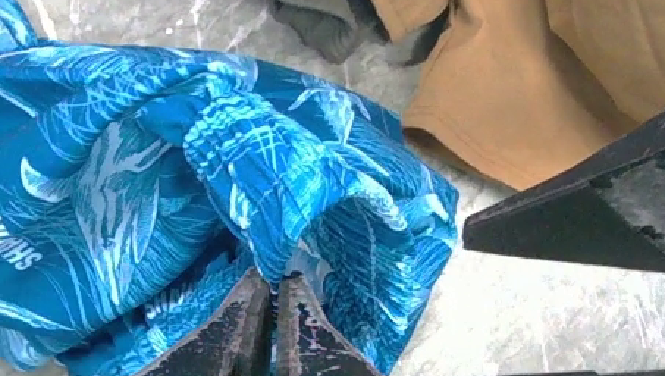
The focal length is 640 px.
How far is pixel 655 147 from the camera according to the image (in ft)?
0.552

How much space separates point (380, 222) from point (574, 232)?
0.068 metres

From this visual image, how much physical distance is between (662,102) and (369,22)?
0.215 m

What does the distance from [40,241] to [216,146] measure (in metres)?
0.100

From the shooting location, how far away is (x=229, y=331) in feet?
0.332

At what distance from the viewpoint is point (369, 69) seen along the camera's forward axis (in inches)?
18.25

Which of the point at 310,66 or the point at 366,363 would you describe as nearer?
the point at 366,363

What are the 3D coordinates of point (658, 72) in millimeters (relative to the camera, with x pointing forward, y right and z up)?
(432, 216, 76)

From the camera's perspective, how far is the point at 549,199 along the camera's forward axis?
188mm

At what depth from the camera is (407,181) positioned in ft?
1.118

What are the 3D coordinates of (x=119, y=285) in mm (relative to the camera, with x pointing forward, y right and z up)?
(207, -71, -33)

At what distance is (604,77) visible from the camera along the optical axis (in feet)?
1.555

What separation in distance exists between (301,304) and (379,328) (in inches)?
3.68

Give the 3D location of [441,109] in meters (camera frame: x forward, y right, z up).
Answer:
(0.439, 0.074, 0.053)

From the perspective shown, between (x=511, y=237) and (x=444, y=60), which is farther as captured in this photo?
(x=444, y=60)

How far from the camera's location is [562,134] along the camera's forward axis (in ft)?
1.620

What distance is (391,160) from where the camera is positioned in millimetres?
343

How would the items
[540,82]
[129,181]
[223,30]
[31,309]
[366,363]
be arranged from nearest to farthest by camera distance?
[366,363], [129,181], [31,309], [223,30], [540,82]

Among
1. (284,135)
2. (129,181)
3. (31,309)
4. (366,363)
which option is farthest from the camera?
(31,309)

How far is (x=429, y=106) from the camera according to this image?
437 mm

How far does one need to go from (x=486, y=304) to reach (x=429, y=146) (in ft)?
0.386

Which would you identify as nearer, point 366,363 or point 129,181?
point 366,363

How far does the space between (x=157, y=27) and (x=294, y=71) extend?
0.093 metres
